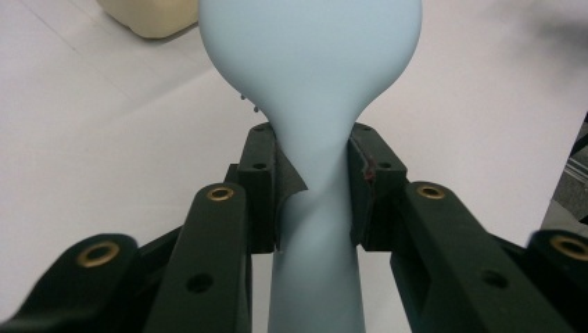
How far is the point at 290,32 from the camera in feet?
0.262

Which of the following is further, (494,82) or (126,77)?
(494,82)

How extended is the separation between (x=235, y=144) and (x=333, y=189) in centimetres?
12.7

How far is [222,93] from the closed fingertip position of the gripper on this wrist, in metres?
0.147

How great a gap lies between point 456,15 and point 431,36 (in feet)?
0.193

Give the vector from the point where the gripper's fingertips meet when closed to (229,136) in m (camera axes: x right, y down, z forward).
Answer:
(-0.050, -0.016, 0.103)

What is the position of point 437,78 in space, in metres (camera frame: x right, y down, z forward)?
(0.130, -0.080, 0.271)

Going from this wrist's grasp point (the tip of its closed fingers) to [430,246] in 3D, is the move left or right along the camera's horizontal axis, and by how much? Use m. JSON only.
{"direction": "right", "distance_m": 0.023}

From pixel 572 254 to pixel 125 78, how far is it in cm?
26.3

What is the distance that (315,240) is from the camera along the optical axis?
0.086m

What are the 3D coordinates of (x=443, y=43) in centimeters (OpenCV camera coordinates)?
(14.9, -12.4, 30.0)

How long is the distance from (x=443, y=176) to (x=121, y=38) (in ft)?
0.913

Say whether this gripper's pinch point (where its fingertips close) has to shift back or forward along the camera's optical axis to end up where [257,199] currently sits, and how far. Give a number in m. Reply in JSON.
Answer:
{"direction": "back", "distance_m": 0.027}

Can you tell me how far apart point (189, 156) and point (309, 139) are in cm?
13.1

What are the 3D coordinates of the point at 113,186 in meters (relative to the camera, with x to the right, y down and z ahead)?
(-0.110, 0.012, 0.182)

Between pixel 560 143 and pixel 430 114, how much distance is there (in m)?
0.111

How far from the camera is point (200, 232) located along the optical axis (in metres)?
0.063

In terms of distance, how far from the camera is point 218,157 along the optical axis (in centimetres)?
20.1

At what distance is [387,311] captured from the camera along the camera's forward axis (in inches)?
6.42

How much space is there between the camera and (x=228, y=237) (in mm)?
61

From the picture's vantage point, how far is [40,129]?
0.644 ft

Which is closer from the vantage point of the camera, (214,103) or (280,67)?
(280,67)

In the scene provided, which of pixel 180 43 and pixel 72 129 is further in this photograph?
pixel 180 43

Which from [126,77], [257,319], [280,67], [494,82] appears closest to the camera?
[280,67]

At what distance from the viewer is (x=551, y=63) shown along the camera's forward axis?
30.6cm

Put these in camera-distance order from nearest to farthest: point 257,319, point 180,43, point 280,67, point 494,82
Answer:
point 280,67
point 257,319
point 180,43
point 494,82

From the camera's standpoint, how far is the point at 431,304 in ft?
0.198
